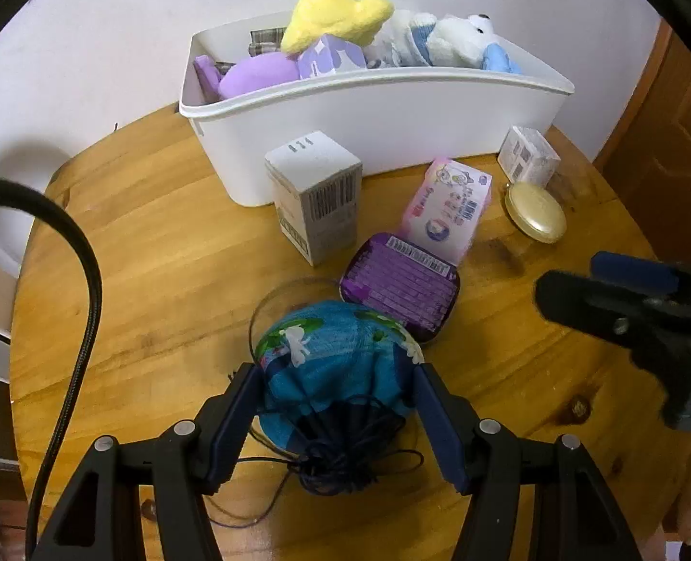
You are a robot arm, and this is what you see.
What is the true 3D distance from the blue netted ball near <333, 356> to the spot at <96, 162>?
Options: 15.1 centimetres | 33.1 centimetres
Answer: 33.1 centimetres
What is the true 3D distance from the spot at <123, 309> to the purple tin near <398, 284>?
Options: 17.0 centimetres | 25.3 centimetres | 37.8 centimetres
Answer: 17.0 centimetres
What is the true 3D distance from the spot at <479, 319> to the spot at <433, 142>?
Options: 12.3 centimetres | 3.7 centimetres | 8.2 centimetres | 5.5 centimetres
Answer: 12.3 centimetres
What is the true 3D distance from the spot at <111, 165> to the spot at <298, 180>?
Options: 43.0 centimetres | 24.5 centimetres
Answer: 24.5 centimetres
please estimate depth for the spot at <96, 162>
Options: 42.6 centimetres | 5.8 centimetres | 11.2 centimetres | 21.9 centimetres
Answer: 21.9 centimetres
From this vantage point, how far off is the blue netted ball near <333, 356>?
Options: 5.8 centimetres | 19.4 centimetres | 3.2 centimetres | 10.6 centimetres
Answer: 10.6 centimetres
